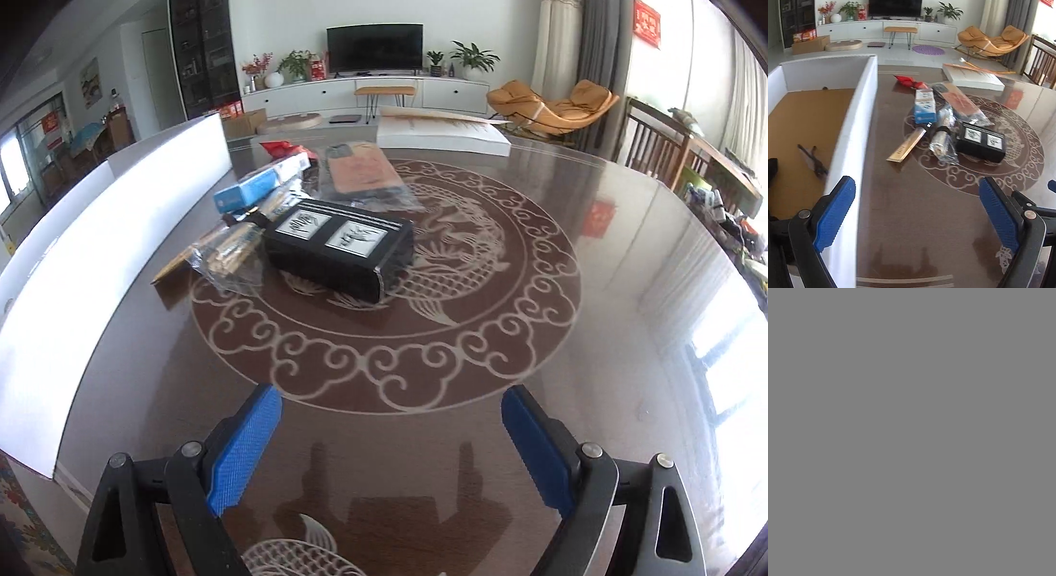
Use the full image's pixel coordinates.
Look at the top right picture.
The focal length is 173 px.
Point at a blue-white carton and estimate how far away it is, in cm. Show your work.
Location: (925, 107)
Opposite edges: (913, 107), (935, 105)
Size in the image = sqrt((935 - 913)^2 + (107 - 105)^2) = 22 px
Real size: about 4.6 cm
Distance = focal length * real size / size in the image = 173 * 4.6 / 22 = 36.2 cm
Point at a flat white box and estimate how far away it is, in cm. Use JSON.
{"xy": [976, 76], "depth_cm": 56.6}
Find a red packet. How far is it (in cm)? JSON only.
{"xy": [907, 79], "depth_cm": 48.6}
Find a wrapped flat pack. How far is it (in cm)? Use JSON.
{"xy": [962, 103], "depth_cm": 43.9}
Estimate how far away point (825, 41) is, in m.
2.282
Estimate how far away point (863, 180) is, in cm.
26.6
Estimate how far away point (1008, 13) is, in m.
2.046
